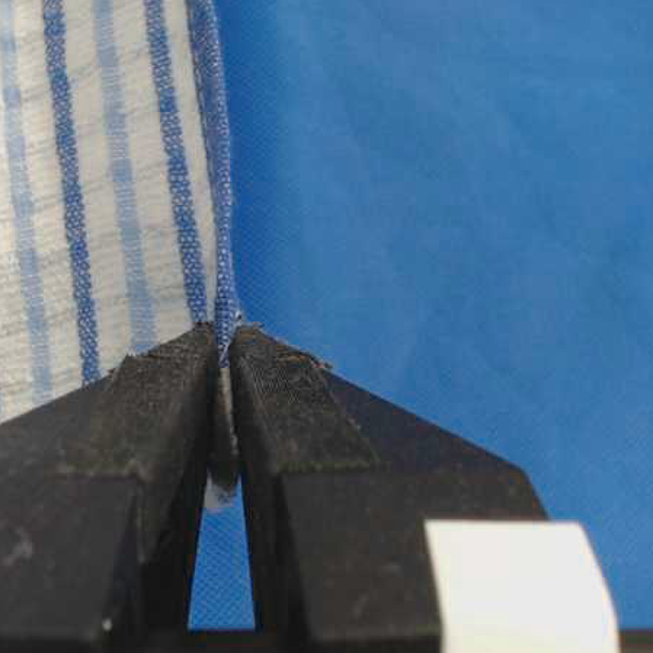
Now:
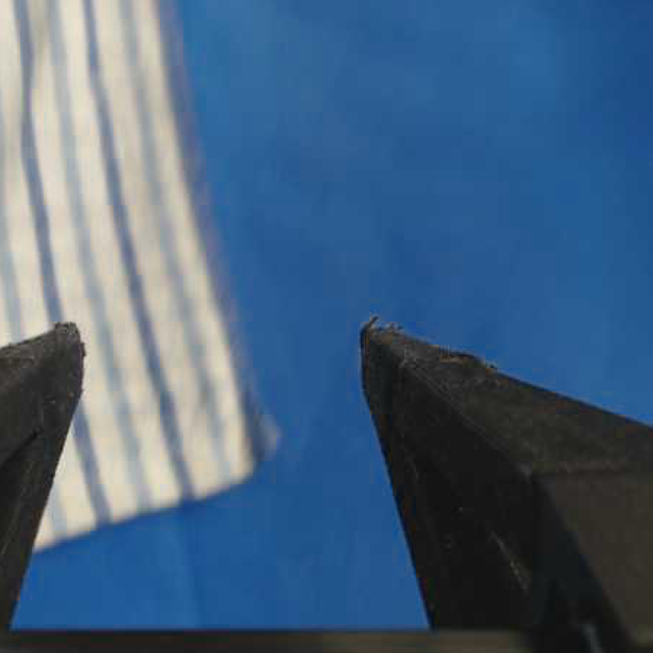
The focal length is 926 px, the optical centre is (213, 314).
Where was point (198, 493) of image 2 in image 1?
hidden
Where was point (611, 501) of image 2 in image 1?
on the gripper
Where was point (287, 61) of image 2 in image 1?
out of view
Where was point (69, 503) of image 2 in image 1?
hidden
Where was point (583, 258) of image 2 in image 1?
out of view
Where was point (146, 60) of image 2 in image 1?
out of view
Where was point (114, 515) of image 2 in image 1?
hidden
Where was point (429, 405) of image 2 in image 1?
on the gripper
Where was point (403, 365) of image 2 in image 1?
on the gripper
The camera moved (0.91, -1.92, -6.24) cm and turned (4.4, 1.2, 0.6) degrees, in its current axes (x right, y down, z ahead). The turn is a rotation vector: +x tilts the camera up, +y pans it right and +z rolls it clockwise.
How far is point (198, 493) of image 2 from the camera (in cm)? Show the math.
Same point in image 1: hidden, so can't triangulate
Depth ≈ 28.1 cm
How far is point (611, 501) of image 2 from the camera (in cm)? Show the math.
Same point in image 1: it moves with the camera, so can't triangulate
Depth ≈ 8.9 cm
